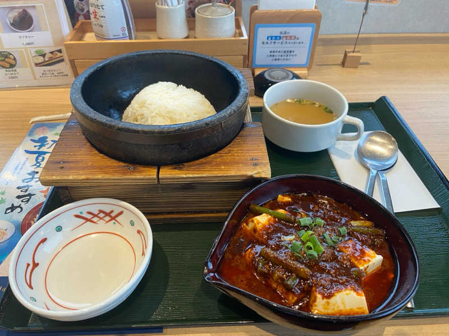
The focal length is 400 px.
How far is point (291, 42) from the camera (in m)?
0.565
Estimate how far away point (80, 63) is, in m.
0.525
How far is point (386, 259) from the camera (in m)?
0.332
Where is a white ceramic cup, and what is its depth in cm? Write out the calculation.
Position in the image: (306, 131)
Edges: (262, 110), (362, 125)
Size in the image = √((362 − 262)² + (125 − 110)²) = 101 px
True size ≈ 11.2 cm
Distance from the camera = focal length × true size ÷ size in the image = 400 × 11.2 ÷ 101 = 44.4 cm
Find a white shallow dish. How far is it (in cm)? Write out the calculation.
Position in the image: (81, 259)
Edges: (14, 294), (148, 223)
Size in the image = √((148 − 14)² + (294 − 223)²) = 152 px
True size ≈ 13.0 cm
Distance from the camera = focal length × true size ÷ size in the image = 400 × 13.0 ÷ 152 = 34.2 cm
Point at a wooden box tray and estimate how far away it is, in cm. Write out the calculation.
Position in the image: (161, 180)
Edges: (41, 173), (269, 177)
Size in the image = √((269 − 41)² + (177 − 173)²) = 228 px
True size ≈ 21.1 cm
Distance from the camera = focal length × true size ÷ size in the image = 400 × 21.1 ÷ 228 = 37.0 cm
